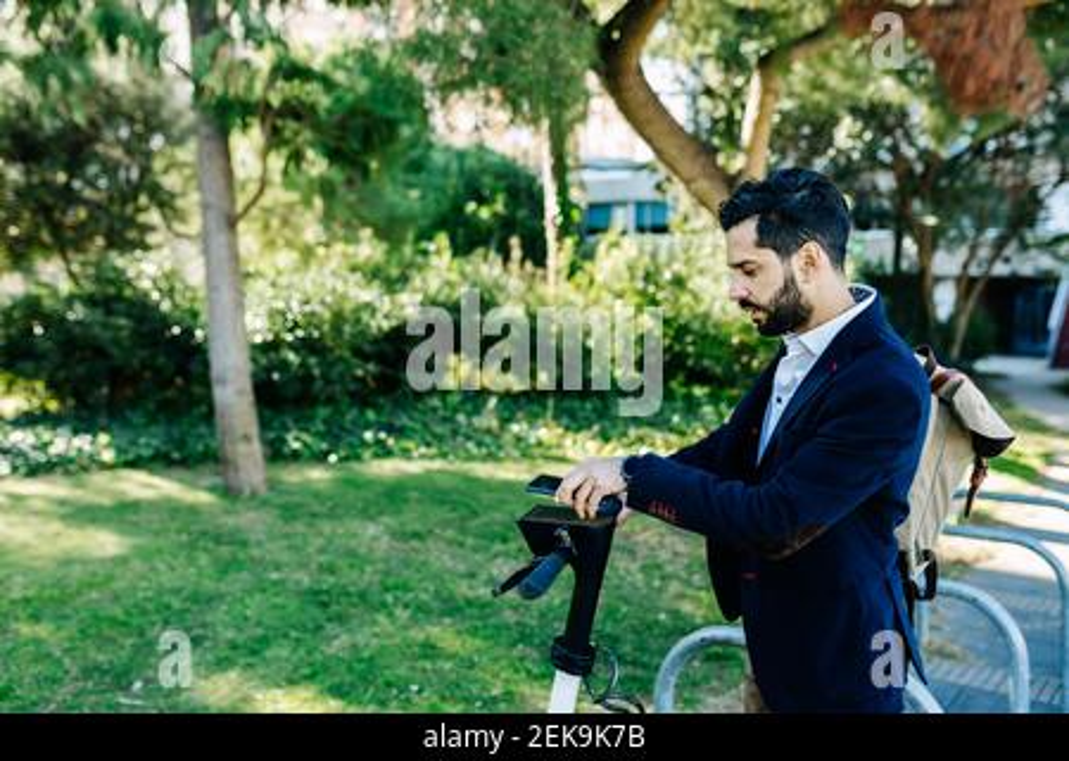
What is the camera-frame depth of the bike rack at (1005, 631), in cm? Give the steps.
Edge pixels: (949, 580), (1029, 712)
Physical size across the view ≈ 38.4 cm
Apparent size = sqrt((1029 - 949)^2 + (712 - 580)^2) = 154 px
Focal length ≈ 940 px
Depth = focal length * physical size / apparent size = 940 * 38.4 / 154 = 234.4 cm
